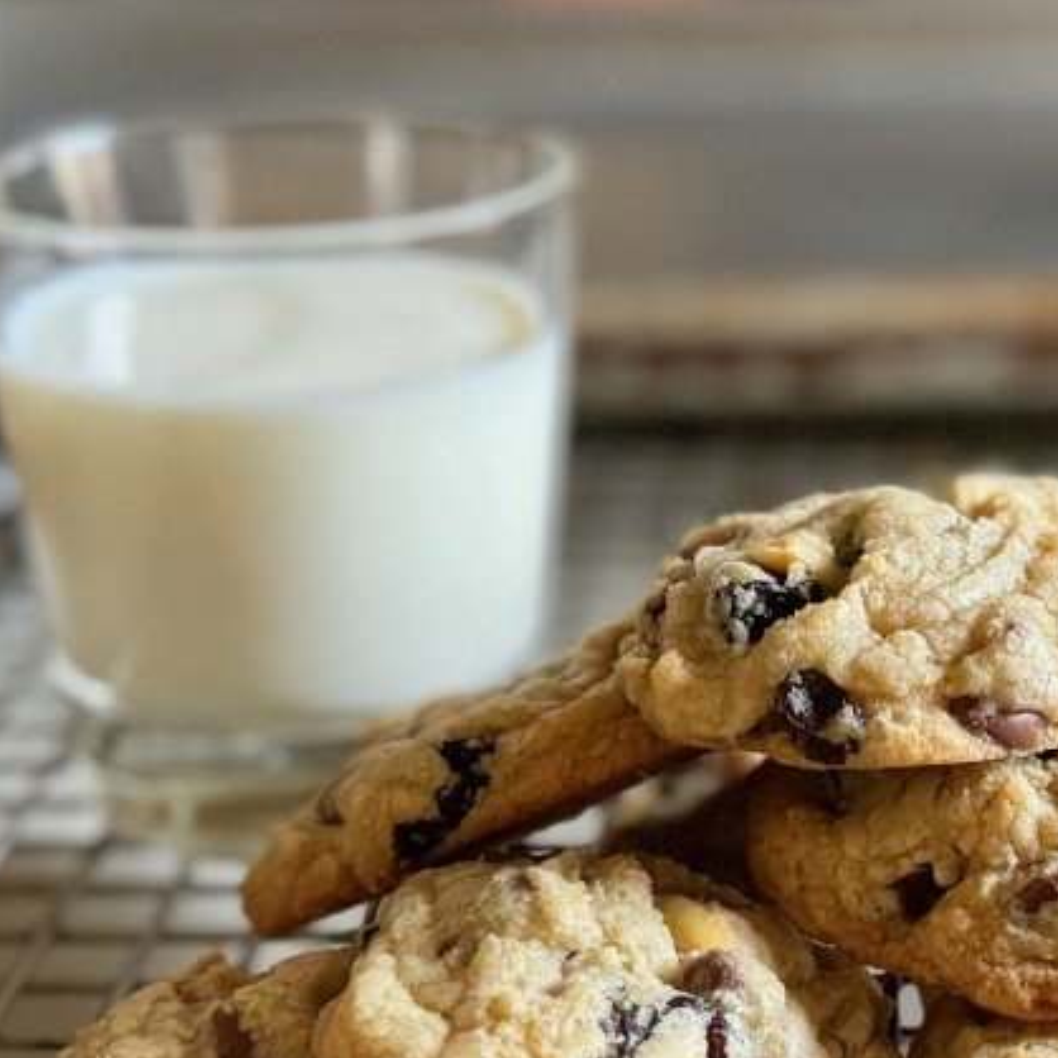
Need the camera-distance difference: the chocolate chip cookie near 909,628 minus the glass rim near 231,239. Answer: -4.1 inches
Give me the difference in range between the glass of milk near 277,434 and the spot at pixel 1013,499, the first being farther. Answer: 3.1 inches
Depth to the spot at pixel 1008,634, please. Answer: 12.7 inches
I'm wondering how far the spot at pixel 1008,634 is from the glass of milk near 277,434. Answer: 5.4 inches
